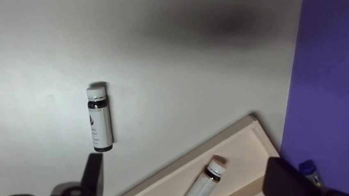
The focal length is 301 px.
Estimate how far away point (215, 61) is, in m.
0.35
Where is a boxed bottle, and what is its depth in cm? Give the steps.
Location: (201, 190)
Opposite edges: (196, 179), (213, 190)
Size in pixels = √((213 - 196)² + (190 - 179)²) = 20 px
Physical size ≈ 2.5 cm
Distance = focal length · physical size / size in pixels = 301 · 2.5 / 20 = 37.6 cm
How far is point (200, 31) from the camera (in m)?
0.34
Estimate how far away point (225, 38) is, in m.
0.34
